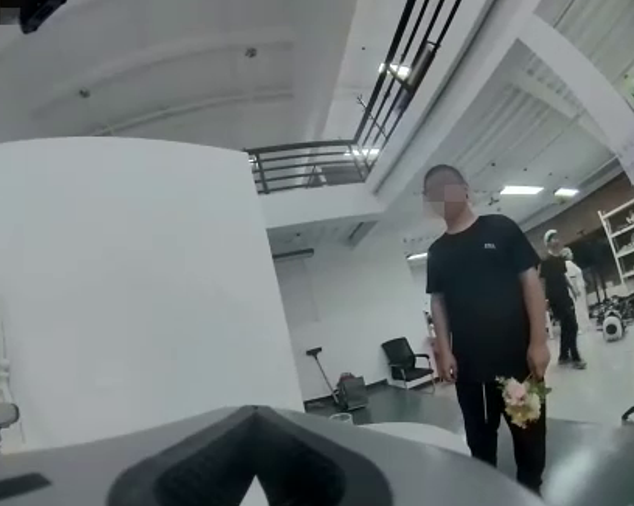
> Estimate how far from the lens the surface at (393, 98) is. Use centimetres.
290.2 centimetres
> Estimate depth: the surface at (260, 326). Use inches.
33.4 inches
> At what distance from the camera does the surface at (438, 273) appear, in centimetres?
112.5 centimetres
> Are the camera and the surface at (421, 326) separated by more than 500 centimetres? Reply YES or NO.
NO
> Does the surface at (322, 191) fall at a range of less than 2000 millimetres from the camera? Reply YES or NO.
NO
